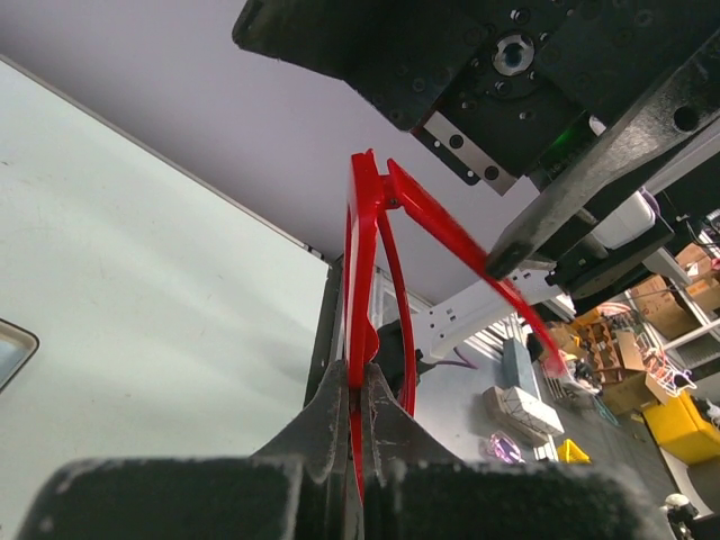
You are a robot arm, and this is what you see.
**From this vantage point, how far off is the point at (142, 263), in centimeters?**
About 54 centimeters.

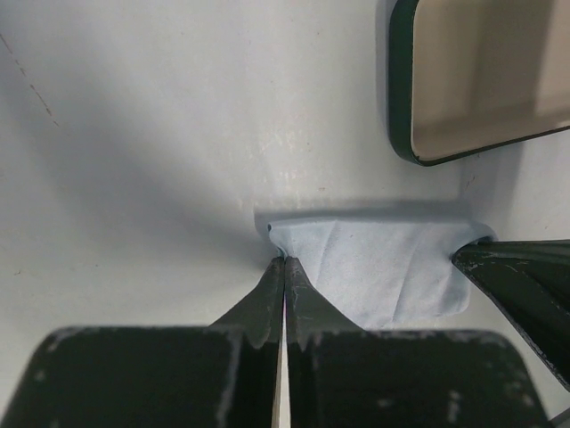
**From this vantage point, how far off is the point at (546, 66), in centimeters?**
About 18 centimeters.

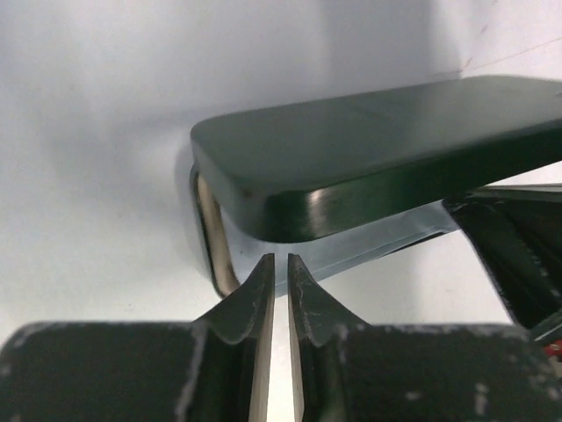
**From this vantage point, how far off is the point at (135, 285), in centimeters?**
About 14 centimeters.

